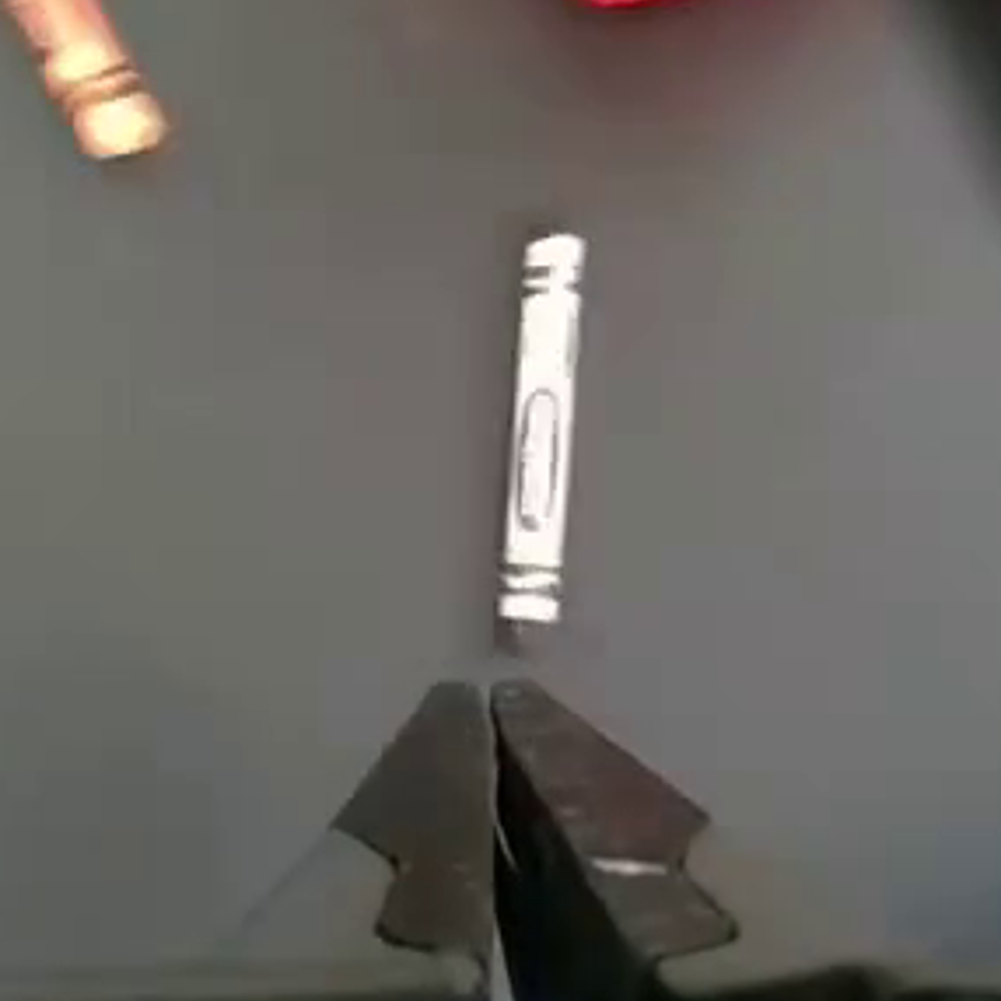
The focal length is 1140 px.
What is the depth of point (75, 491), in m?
0.206
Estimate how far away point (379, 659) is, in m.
0.213
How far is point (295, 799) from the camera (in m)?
0.205
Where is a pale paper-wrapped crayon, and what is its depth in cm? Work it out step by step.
Location: (540, 435)
Opposite edges: (527, 625), (556, 234)
Apparent size = sqrt((556 - 527)**2 + (625 - 234)**2) = 392 px
Real size ~ 8.2 cm
Depth = focal length * real size / apparent size = 1140 * 8.2 / 392 = 23.8 cm
